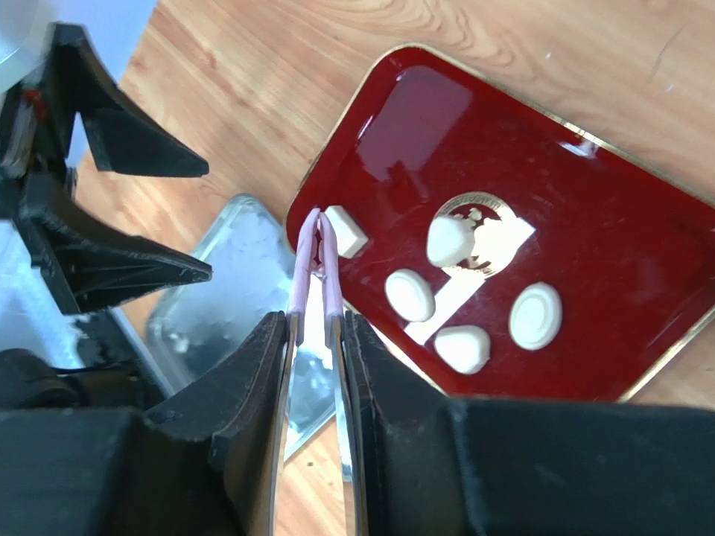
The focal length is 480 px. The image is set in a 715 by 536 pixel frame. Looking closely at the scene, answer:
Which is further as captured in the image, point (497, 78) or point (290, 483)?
point (290, 483)

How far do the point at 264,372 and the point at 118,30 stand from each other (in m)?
0.527

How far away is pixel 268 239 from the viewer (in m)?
0.386

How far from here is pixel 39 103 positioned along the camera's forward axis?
0.745 ft

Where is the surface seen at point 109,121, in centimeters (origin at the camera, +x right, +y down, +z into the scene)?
(-15.4, -9.1, 28.4)

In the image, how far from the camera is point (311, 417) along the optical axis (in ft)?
1.196

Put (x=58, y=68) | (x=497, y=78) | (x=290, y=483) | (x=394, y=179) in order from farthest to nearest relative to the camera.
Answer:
(x=290, y=483)
(x=394, y=179)
(x=497, y=78)
(x=58, y=68)

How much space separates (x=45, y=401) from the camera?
34.4 cm

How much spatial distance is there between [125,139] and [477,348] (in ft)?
0.841

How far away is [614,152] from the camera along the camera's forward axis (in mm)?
260

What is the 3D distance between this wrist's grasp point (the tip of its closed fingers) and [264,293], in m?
0.246

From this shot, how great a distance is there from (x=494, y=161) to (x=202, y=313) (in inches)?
10.68

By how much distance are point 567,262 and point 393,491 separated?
255 millimetres

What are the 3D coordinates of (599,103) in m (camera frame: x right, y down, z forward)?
(0.135, -0.092, 0.281)

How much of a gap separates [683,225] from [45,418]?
0.979 ft

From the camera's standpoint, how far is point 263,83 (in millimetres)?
391

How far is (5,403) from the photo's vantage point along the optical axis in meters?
0.330

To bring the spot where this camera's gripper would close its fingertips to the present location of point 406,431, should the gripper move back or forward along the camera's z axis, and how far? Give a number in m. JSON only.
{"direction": "back", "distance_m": 0.099}

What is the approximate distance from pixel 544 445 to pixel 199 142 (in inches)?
17.24

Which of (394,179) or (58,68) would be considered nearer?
(58,68)

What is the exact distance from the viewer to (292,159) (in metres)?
0.377

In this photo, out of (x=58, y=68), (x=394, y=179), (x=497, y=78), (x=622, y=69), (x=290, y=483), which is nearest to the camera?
(x=58, y=68)

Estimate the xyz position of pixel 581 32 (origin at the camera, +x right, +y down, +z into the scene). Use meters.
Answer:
(0.127, -0.135, 0.285)

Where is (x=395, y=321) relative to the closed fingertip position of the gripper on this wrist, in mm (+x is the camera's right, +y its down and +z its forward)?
(40, 20, 184)

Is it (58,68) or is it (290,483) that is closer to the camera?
(58,68)

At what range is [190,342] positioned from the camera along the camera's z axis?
0.427 metres

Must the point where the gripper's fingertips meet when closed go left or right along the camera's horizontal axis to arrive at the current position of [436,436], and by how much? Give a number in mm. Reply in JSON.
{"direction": "right", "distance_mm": 22}
